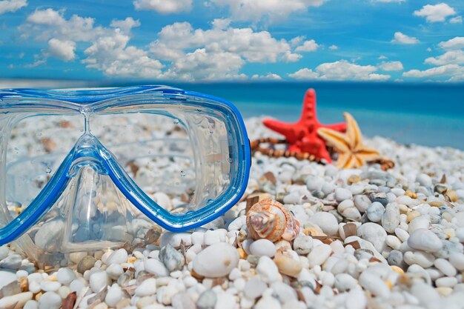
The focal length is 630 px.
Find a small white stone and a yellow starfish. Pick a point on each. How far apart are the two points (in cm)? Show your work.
Small white stone: pixel (216, 260), depth ≈ 34.6 cm
Yellow starfish: pixel (349, 144), depth ≈ 61.9 cm
Gap across the image ≈ 14.1 cm
Depth gap = 61.9 - 34.6 = 27.3 cm
Distance = √(gap across the image² + depth gap²) = √(14.1² + 27.3²) = 30.7 cm
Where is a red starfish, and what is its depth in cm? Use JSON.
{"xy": [305, 130], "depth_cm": 64.5}
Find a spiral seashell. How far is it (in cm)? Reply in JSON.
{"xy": [271, 221], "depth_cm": 36.2}
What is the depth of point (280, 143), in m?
0.664
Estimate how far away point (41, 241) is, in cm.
39.0
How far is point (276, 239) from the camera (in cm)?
36.7
